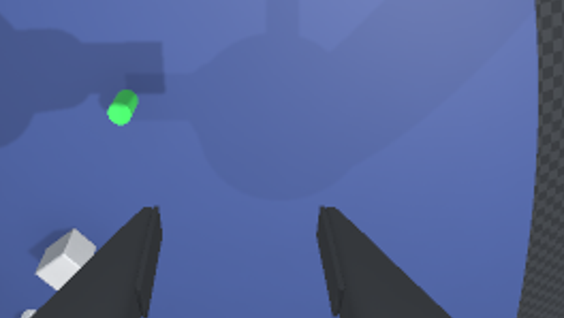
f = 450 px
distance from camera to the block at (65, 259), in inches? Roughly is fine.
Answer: 11 inches
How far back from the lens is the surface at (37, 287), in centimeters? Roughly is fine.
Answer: 34 centimeters
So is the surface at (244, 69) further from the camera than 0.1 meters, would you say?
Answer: yes
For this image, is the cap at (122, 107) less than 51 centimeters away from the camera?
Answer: yes
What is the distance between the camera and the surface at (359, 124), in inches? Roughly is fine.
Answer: 11 inches
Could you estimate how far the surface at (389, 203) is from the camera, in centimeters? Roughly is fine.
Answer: 32 centimeters
